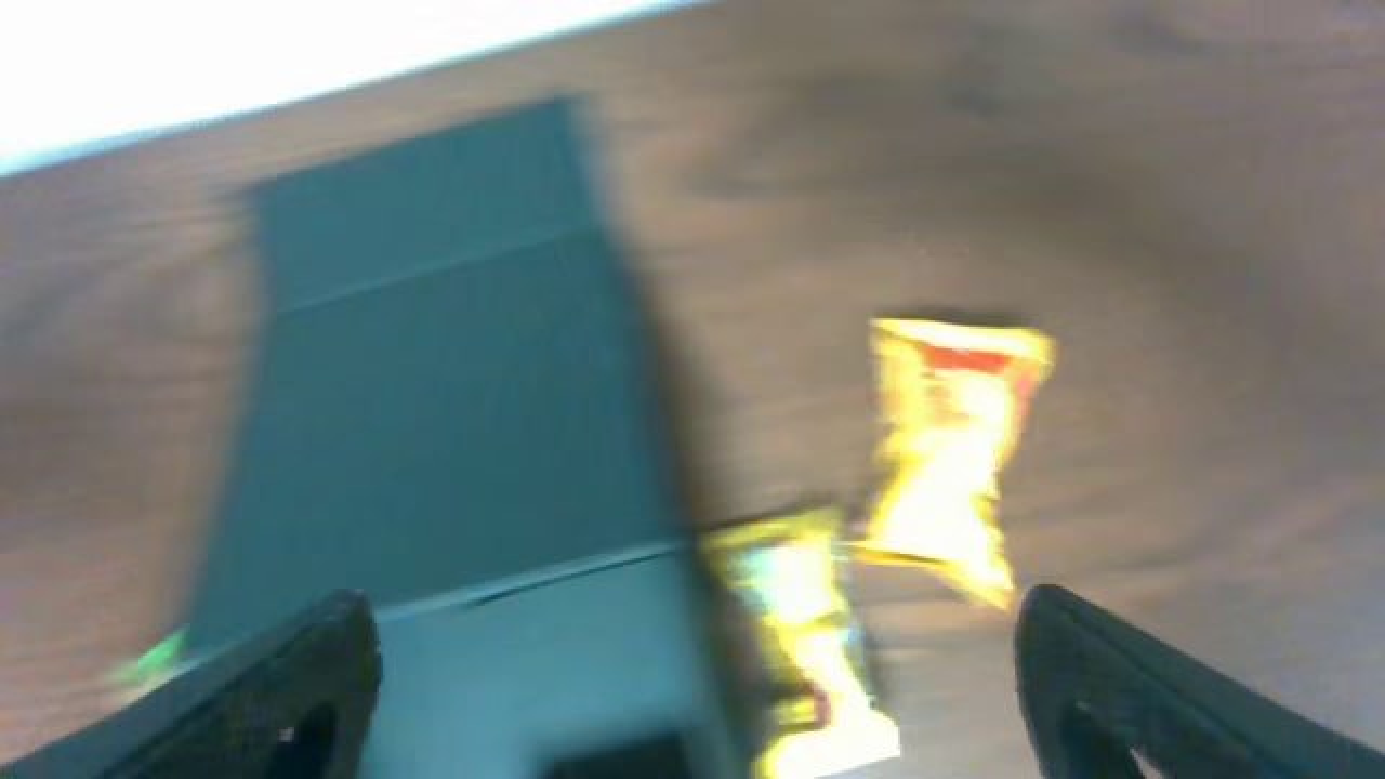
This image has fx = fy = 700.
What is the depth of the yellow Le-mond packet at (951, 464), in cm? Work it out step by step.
Real size ≈ 12.0 cm
Edges: (942, 577), (964, 325)
Size in the image = √((964 − 942)² + (577 − 325)²) = 253 px
Depth = focal length × real size / size in the image = 700 × 12.0 / 253 = 33.2 cm
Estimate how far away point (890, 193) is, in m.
0.351
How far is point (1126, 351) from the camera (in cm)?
33.0
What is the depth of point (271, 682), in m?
0.072
